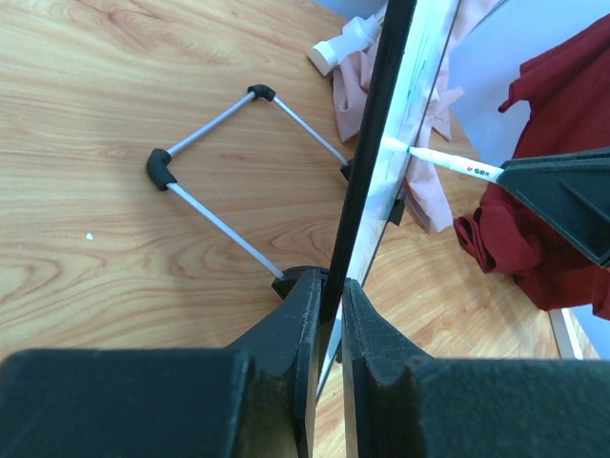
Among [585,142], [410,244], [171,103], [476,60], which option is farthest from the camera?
[476,60]

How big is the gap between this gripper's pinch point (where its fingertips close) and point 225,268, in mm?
104

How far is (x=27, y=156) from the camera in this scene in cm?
19.3

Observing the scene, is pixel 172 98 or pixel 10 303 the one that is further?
pixel 172 98

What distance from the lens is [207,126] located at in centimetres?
28.1

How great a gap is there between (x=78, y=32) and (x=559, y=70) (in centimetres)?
67.9

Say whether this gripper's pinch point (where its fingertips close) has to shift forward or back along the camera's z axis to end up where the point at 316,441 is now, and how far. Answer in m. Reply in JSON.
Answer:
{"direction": "forward", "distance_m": 0.071}

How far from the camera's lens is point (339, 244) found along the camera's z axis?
0.120m

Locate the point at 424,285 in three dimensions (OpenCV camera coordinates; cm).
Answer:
(11.4, 5.4, 38.3)

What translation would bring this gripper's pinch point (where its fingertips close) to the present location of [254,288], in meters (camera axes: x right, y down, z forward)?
(-0.039, 0.015, 0.095)

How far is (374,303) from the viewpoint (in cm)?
31.6

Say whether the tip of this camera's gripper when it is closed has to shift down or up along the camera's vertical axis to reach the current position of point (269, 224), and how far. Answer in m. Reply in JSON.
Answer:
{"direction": "up", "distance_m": 0.023}

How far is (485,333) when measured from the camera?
42.4cm

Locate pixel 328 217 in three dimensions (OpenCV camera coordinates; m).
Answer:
(0.019, -0.009, 0.330)

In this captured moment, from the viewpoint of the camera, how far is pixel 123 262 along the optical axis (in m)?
0.198

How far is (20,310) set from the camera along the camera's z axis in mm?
162

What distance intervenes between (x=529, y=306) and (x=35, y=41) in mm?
603

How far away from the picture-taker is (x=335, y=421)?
0.770 feet

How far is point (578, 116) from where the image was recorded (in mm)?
612

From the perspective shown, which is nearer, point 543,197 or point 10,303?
point 10,303

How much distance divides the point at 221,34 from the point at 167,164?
0.170 m

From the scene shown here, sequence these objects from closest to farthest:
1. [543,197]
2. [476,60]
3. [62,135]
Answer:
[62,135], [543,197], [476,60]

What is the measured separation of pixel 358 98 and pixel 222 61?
0.494 feet

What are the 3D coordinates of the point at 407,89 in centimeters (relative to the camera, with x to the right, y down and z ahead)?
(3.2, -4.3, 12.5)

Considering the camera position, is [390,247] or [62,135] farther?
[390,247]

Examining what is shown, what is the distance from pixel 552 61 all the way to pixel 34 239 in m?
0.747
